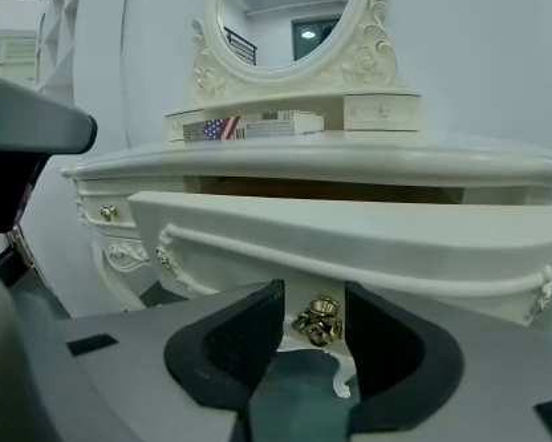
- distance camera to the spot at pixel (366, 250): 3.8 in
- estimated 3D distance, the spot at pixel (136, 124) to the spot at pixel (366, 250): 43.3 in
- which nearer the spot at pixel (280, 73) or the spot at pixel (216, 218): the spot at pixel (216, 218)
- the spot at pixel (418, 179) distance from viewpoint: 4.6 in
